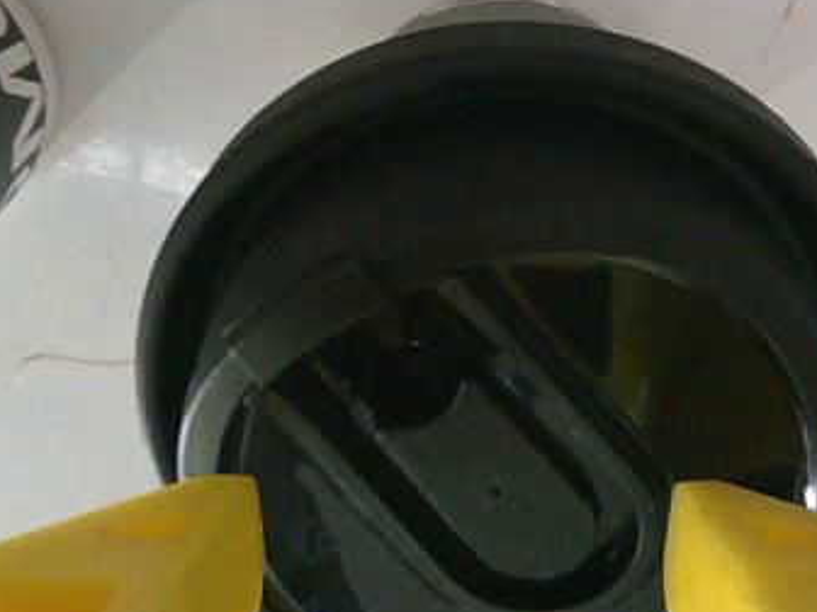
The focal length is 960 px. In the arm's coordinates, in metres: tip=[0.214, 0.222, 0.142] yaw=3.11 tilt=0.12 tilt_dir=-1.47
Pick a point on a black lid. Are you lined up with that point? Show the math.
Black lid: at (509, 309)
Spot straight below the gripper: (466, 523)
Offset right in the image ≈ 0.004 m
Offset up in the image ≈ 0.026 m
Image right, in the arm's axes = (cos(yaw), sin(yaw)) = (cos(3.11), sin(3.11)) = (-1.000, 0.032)
Image up, in the arm's axes = (-sin(yaw), cos(yaw)) = (-0.032, -1.000)
Move = offset right · image right + offset up · image up = 0.004 · (-1.000, 0.032) + 0.026 · (-0.032, -1.000) = (-0.005, -0.026) m
Goal = tip + move = (0.214, 0.222) + (-0.005, -0.026) = (0.209, 0.196) m
Distance to move = √((-0.005)² + (-0.026)²) = 0.026 m
Lined up (within 0.02 m)? 0.026 ≥ 0.02, so no
